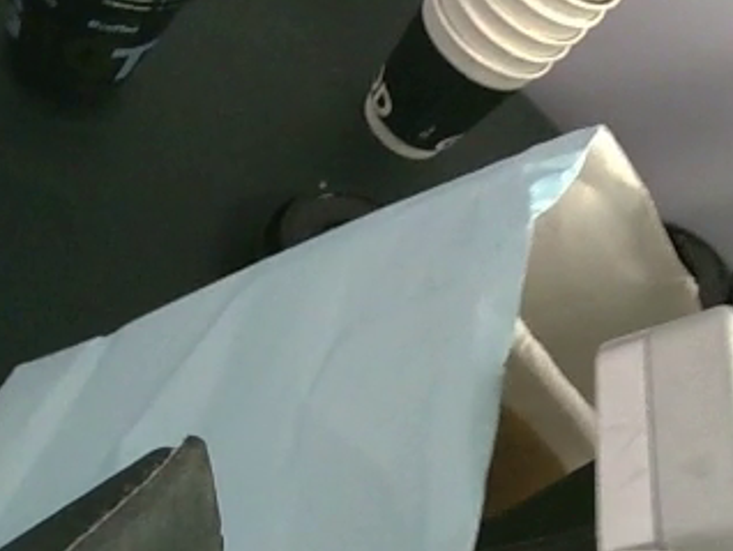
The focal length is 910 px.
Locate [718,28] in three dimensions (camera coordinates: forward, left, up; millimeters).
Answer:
(625, -258, 181)

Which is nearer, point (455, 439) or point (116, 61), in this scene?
point (455, 439)

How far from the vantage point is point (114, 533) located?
79mm

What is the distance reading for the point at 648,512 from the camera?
0.124 metres

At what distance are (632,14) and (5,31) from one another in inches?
16.87

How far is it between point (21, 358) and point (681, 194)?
511mm

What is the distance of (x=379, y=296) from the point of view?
20.9cm

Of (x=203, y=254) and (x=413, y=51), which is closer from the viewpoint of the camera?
(x=203, y=254)

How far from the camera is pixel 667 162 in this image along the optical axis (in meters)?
0.708

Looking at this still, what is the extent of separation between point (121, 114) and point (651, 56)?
394mm

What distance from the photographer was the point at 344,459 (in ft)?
0.567

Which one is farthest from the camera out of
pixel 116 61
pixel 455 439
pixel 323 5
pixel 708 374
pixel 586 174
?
pixel 323 5

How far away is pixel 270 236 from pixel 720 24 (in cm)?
37.5

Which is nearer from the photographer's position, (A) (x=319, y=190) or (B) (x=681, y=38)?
(A) (x=319, y=190)

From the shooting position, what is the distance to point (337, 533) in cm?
16.0

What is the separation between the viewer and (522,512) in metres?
0.203

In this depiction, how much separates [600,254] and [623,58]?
49.8 centimetres

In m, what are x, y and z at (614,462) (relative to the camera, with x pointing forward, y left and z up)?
(0.132, -0.036, -0.027)

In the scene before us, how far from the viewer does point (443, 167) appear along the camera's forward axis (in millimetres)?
608

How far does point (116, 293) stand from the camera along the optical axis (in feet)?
1.500

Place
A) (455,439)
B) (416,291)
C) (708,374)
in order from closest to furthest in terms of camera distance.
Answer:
(708,374) < (455,439) < (416,291)

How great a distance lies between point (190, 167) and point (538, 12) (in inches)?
8.16

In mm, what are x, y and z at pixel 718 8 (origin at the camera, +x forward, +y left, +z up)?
(617, -255, 194)
